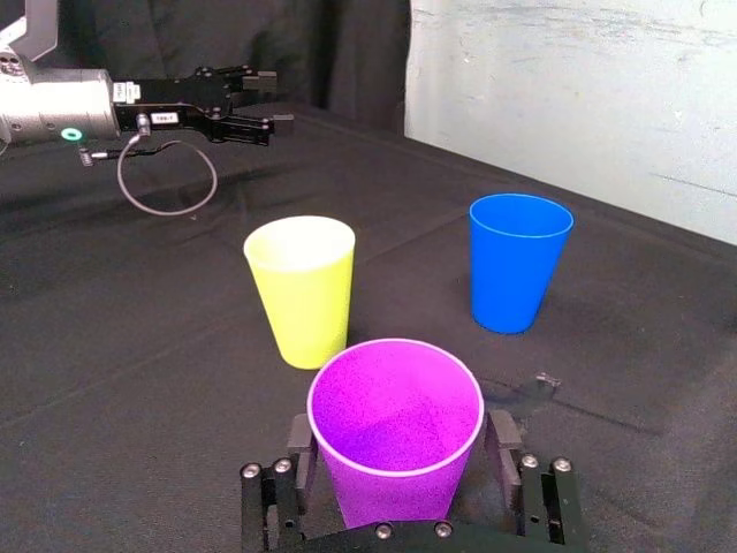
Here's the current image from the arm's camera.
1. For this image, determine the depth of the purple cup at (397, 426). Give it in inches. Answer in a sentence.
Relative to the camera, the purple cup at (397, 426) sits at a depth of 8.3in.
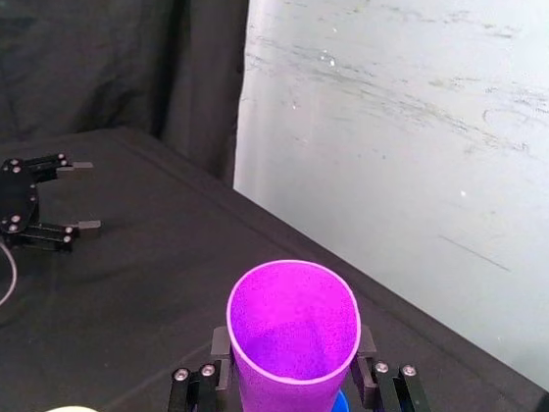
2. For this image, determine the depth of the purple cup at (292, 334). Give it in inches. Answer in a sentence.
Relative to the camera, the purple cup at (292, 334) sits at a depth of 7.6in.
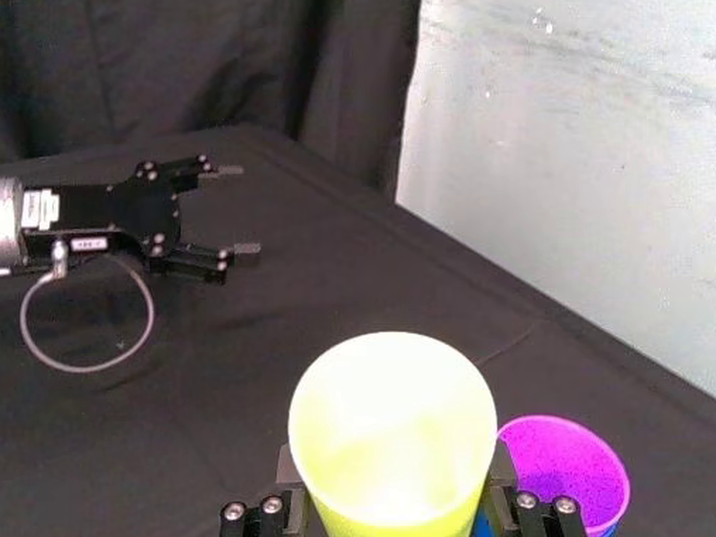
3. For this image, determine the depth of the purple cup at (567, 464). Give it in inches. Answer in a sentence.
Relative to the camera, the purple cup at (567, 464) sits at a depth of 11.5in.
